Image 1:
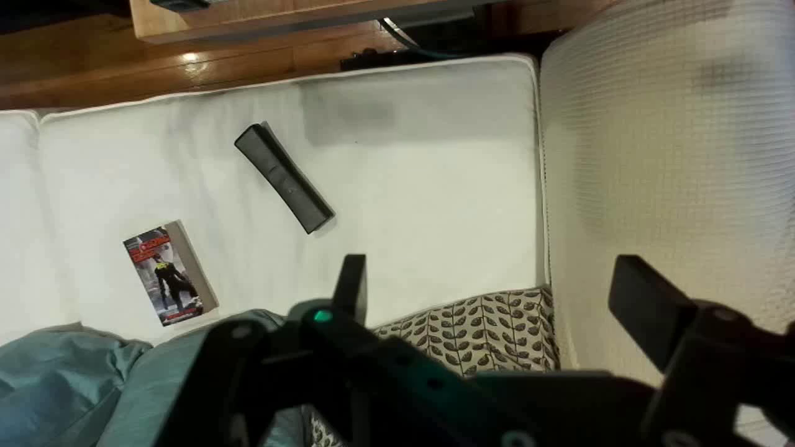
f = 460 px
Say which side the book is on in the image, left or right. left
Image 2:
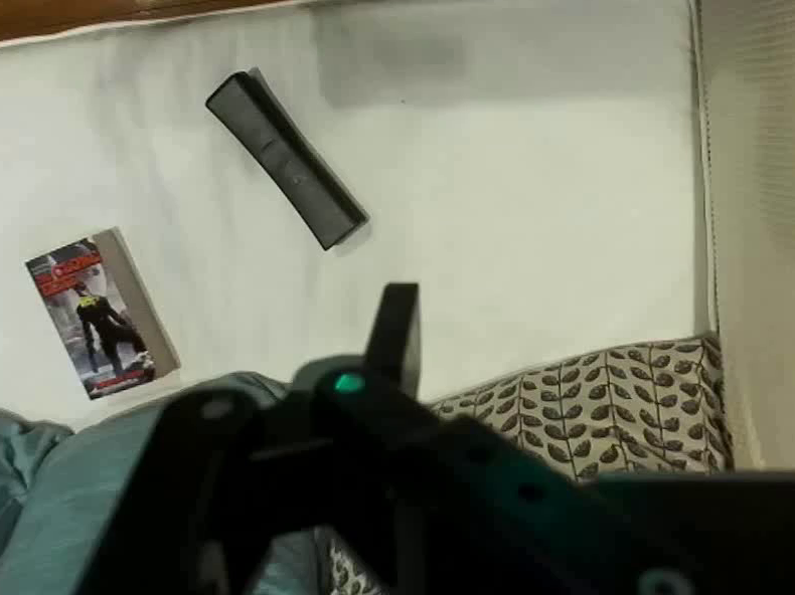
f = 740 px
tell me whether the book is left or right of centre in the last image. left
